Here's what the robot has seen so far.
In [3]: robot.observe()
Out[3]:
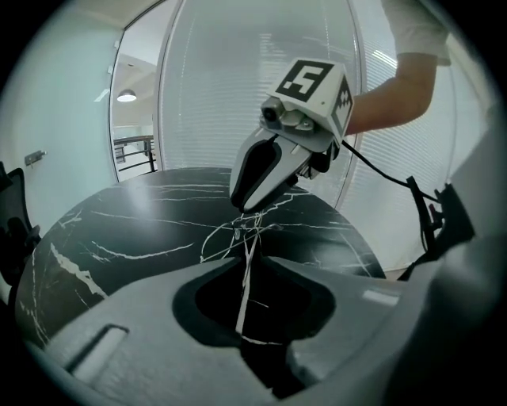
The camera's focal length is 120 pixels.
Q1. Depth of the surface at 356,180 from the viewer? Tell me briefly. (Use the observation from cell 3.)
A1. I'd estimate 20.2 in.

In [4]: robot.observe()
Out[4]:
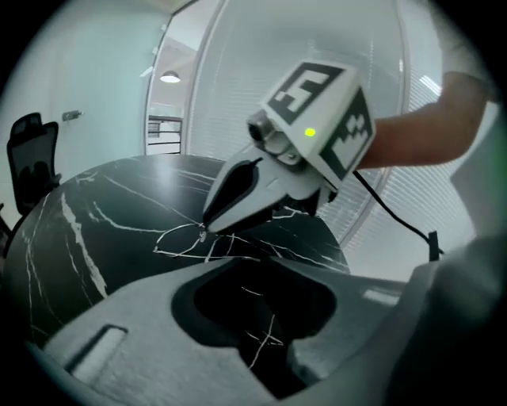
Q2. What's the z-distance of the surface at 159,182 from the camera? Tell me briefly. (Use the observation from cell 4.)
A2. The depth is 10.4 in.

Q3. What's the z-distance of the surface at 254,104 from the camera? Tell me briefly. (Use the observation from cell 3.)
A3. I'd estimate 18.4 in.

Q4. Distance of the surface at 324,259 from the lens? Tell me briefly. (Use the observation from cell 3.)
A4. Close to 5.9 in.

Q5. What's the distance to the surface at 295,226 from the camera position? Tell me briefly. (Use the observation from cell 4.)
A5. Roughly 9.8 in.

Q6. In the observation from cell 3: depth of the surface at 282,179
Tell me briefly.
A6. It's 5.0 in away.

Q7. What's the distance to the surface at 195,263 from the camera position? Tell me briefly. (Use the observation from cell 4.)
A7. Somewhere near 5.2 in.

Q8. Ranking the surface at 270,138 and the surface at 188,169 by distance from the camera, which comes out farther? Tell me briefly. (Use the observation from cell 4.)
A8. The surface at 188,169.

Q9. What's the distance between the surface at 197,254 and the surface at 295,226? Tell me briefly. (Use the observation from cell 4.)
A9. Roughly 7.8 in in a straight line.

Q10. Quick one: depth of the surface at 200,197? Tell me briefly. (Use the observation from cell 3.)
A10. Looks like 11.4 in.

